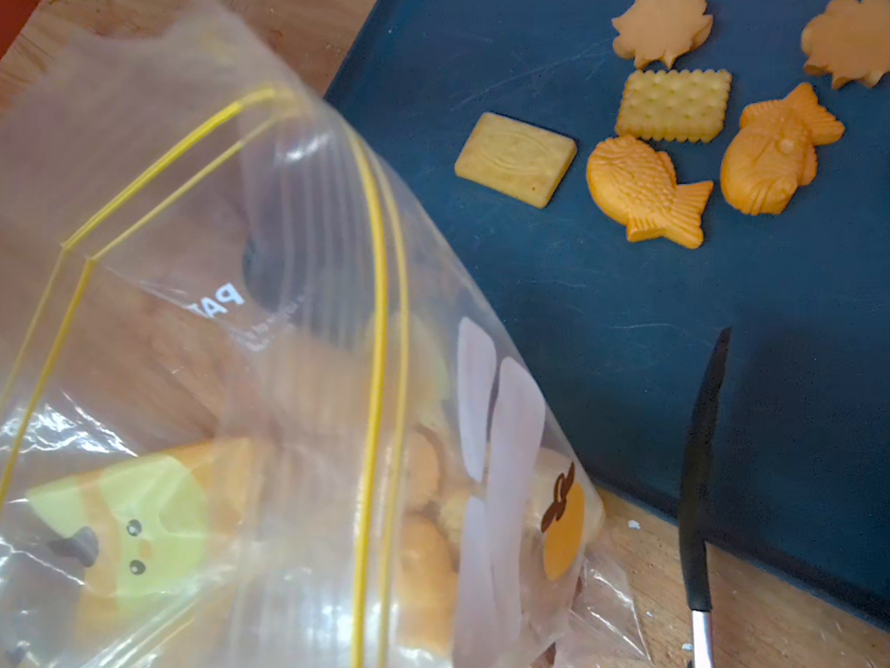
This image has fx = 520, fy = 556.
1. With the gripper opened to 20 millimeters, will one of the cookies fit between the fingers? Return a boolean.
False
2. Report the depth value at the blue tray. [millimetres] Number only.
204
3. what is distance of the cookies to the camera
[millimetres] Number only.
247
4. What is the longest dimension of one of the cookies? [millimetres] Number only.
48
